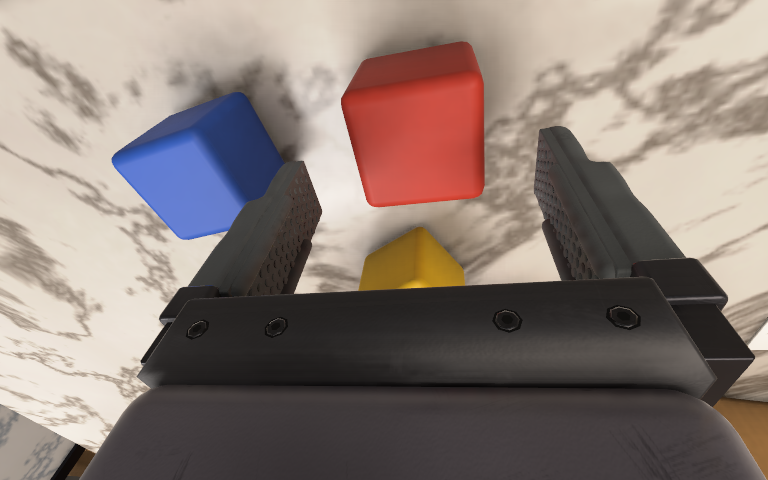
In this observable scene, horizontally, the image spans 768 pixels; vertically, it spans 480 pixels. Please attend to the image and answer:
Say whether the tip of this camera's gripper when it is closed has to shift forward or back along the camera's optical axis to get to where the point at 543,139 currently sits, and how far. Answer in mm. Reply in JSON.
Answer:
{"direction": "back", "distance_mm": 24}

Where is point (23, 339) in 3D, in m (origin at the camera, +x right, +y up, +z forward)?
(-0.466, -0.129, 0.451)

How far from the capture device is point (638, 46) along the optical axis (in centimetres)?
17.2

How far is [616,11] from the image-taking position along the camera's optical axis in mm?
164

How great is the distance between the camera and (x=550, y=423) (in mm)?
46

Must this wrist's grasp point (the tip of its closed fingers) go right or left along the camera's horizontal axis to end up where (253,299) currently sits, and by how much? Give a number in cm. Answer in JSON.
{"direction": "left", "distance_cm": 4.3}

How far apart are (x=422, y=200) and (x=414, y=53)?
7.2 centimetres

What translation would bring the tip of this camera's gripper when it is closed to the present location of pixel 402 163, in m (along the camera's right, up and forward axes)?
(-0.006, 0.007, 0.010)

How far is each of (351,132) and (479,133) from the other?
0.055 meters

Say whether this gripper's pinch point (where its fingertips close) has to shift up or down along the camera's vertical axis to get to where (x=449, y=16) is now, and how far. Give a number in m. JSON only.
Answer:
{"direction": "up", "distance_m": 0.082}

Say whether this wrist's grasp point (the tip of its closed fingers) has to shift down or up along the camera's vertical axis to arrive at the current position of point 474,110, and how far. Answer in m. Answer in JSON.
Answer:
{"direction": "up", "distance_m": 0.025}

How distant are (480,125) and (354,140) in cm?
5.5

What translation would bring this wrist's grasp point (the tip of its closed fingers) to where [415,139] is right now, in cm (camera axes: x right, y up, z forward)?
(-0.1, 1.6, 0.2)

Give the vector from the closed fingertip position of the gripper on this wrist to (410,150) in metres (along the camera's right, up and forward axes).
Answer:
(-0.003, 0.012, 0.006)

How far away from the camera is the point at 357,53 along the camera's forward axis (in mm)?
187

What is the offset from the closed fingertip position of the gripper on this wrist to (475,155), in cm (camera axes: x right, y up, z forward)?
(2.6, 0.9, 0.4)

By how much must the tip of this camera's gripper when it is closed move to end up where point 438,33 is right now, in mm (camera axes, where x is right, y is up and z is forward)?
(13, 77, 27)

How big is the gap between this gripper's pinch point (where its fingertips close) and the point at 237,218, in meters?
0.074

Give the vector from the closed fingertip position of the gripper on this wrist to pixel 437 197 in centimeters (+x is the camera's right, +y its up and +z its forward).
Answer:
(1.2, -0.7, 2.0)

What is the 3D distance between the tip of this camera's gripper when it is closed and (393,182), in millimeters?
20
